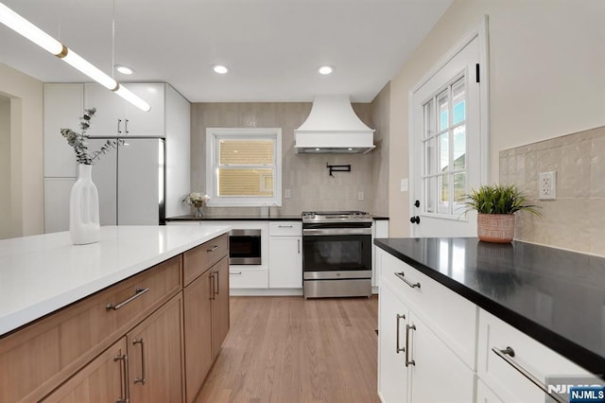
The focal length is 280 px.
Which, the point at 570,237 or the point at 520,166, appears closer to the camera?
the point at 570,237

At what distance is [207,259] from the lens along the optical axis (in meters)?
1.68

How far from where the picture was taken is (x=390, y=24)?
6.93 feet

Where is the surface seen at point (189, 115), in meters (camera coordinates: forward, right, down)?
(3.79, -1.55, -1.17)

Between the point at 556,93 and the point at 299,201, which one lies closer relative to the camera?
the point at 556,93

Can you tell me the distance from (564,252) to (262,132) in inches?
133

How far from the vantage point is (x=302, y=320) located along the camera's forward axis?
2.59 metres

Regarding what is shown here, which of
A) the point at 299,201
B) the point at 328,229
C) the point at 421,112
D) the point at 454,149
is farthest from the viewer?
the point at 299,201

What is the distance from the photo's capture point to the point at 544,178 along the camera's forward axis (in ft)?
3.83

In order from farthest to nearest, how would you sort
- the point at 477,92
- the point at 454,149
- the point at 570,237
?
the point at 454,149
the point at 477,92
the point at 570,237

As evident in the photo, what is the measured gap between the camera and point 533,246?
3.90ft

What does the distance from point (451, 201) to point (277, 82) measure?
7.35ft

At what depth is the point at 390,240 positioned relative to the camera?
137 cm

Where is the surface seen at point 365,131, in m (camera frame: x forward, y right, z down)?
(3.31, 0.76, -0.85)

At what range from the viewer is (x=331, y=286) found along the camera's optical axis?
3137 millimetres

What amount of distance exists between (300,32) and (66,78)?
2.72 m

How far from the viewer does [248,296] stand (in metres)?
3.27

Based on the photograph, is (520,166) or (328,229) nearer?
(520,166)

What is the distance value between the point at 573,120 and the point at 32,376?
1789mm

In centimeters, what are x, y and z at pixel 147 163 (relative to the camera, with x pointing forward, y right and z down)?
(309, -173, -43)

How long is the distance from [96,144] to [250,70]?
6.43 feet

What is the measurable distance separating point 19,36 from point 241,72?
1.83 m

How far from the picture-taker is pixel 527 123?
1267 mm
